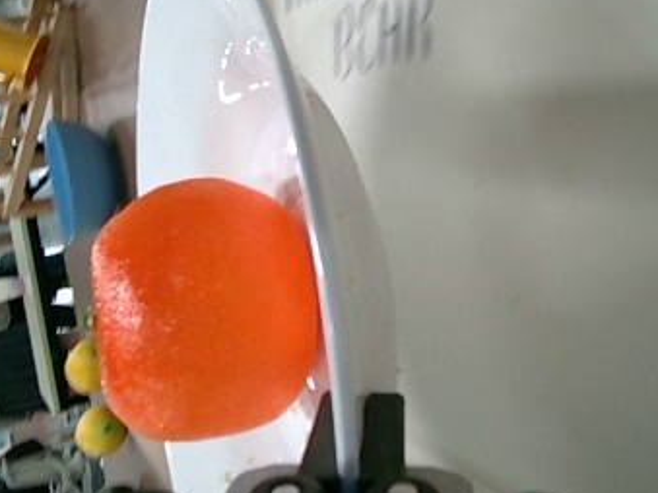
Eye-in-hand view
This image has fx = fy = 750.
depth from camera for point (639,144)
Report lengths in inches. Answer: 7.3 inches
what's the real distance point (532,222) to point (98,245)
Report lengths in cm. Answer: 12.5 centimetres
